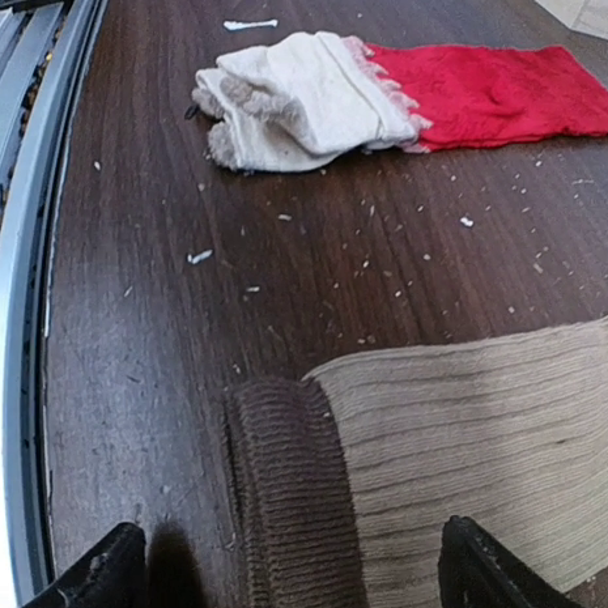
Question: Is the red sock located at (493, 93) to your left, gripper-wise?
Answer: No

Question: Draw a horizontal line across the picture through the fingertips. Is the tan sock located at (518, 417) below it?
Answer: No.

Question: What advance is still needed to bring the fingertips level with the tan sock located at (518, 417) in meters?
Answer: The tan sock located at (518, 417) is 0.039 metres ahead.

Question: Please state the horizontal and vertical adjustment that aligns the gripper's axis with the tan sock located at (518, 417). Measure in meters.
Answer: Just 0.072 metres to the right and 0.006 metres up.

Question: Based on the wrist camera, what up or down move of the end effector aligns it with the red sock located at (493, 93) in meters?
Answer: Shift 0.113 metres up to line up.

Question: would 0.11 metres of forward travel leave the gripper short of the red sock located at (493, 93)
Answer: Yes

